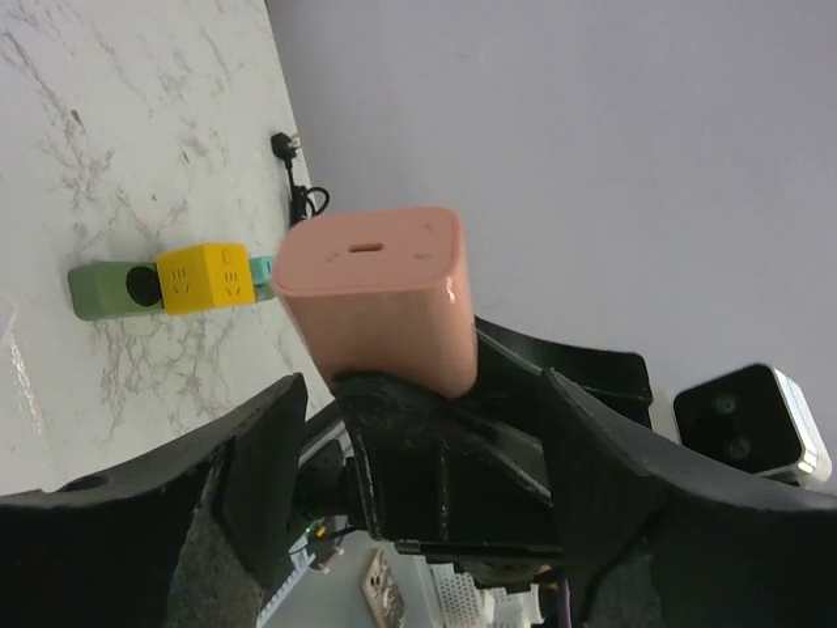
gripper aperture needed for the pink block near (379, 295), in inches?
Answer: ~1.6 in.
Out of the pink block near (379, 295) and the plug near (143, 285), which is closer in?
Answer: The pink block.
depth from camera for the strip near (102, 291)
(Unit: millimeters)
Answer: ~421 mm.
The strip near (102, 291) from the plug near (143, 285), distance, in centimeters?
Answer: ~4.0 cm.
